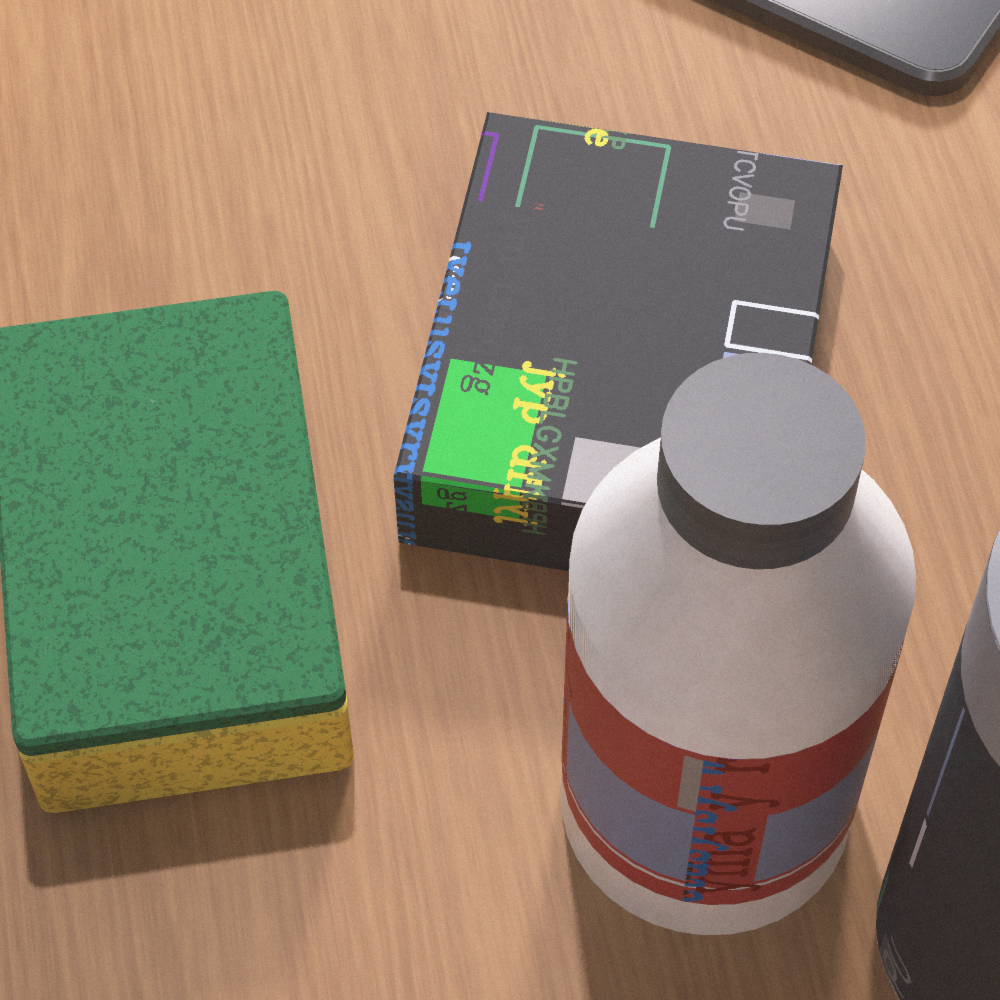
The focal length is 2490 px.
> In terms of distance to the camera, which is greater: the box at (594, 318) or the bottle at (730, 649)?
The box is the more distant one.
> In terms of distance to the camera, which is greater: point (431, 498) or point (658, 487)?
Point (431, 498) is the more distant one.
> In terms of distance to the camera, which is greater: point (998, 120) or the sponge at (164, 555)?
Point (998, 120) is the more distant one.
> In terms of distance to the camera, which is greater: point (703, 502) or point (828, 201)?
Point (828, 201) is the more distant one.
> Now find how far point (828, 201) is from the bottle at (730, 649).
Roughly 6 inches in a straight line.
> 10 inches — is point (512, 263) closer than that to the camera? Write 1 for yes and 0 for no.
0
